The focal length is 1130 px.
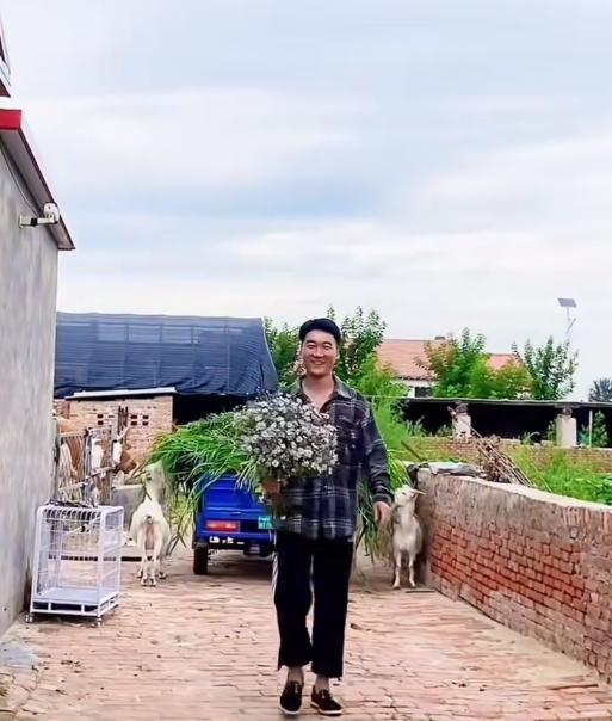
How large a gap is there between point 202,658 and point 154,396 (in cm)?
1731

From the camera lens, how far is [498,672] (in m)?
6.95

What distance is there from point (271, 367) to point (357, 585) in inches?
676

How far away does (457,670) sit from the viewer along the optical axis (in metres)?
7.00

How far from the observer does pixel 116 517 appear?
8.91 m

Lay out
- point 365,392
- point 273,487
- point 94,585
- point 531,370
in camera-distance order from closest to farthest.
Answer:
point 273,487
point 94,585
point 365,392
point 531,370

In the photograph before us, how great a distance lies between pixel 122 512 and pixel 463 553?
313 cm

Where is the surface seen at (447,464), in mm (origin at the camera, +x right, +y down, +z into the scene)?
(1491, 1096, 11867)

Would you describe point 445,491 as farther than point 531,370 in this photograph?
No

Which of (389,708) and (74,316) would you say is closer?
(389,708)

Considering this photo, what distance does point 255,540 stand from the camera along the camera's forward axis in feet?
38.7

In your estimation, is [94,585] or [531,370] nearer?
[94,585]

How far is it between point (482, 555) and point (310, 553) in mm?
4122

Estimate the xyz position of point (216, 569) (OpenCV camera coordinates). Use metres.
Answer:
(-1.00, 2.33, 12.59)

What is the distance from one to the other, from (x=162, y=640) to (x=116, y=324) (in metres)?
22.2

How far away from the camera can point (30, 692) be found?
5957 mm

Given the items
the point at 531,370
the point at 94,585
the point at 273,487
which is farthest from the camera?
the point at 531,370

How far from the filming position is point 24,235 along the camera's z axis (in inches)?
310

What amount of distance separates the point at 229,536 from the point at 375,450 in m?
6.09

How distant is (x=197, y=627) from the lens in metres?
8.45

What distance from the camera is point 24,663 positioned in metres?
6.68

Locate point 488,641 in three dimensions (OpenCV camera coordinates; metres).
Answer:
(1.30, 2.00, 8.05)

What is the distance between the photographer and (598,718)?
579 cm
